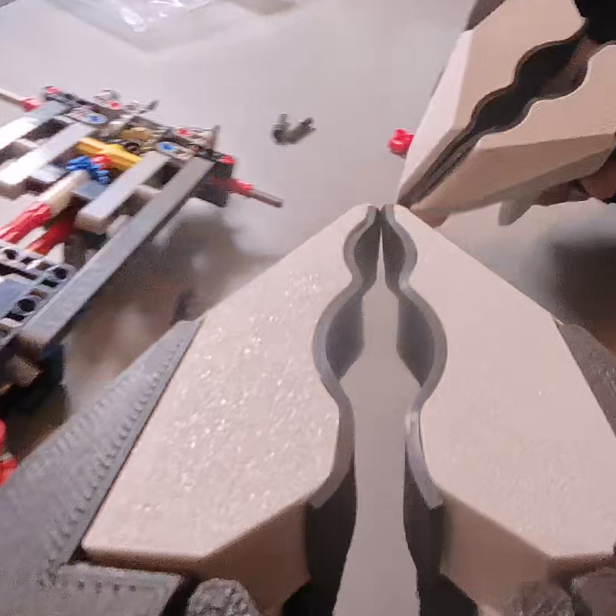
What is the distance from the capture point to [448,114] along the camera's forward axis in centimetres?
16.8

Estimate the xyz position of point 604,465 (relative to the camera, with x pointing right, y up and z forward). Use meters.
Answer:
(0.036, -0.018, 0.071)

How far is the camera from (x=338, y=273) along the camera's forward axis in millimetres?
108

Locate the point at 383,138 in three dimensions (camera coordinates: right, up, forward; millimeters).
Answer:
(48, 103, 363)

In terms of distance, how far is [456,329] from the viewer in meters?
0.094

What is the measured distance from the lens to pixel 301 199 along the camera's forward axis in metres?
0.316

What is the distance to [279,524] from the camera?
0.230 ft

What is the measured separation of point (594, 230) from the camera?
0.306 metres

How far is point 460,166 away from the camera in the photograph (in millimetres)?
163

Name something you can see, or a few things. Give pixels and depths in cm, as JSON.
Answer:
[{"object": "grey table", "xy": [365, 41], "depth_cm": 46.3}]

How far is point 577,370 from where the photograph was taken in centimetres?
8.4
